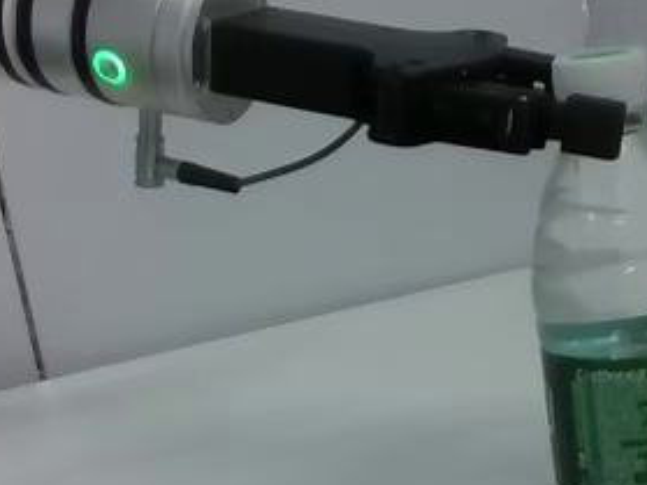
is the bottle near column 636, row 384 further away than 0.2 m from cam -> yes
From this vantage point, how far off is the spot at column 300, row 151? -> The depth of the spot at column 300, row 151 is 0.921 m.
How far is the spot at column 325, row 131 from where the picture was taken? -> The scene depth at the spot at column 325, row 131 is 0.924 m.
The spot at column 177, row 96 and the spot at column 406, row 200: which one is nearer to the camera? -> Weighing the spot at column 177, row 96 against the spot at column 406, row 200 for camera distance, the nearer is the spot at column 177, row 96.
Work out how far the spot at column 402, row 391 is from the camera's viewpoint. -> The distance from the camera to the spot at column 402, row 391 comes out to 0.755 m.
